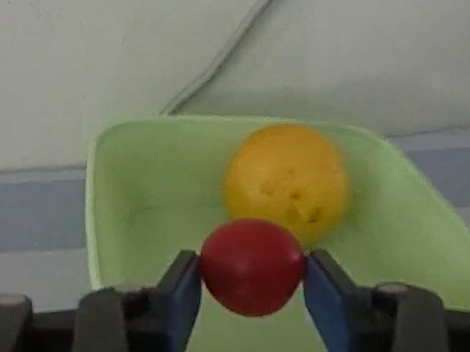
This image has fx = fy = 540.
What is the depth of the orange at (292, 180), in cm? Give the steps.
True size ≈ 6.1 cm
Endpoints: (233, 157), (346, 202)
Apparent size = sqrt((346 - 233)^2 + (202 - 157)^2) = 122 px
Depth = focal length * true size / apparent size = 540 * 6.1 / 122 = 27.0 cm
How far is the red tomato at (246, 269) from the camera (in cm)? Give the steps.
True size ≈ 2.6 cm
Endpoints: (220, 302), (281, 227)
Apparent size = sqrt((281 - 220)^2 + (302 - 227)^2) = 97 px
Depth = focal length * true size / apparent size = 540 * 2.6 / 97 = 14.5 cm
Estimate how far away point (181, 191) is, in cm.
29.8
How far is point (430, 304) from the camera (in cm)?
9.4
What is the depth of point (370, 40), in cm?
35.8
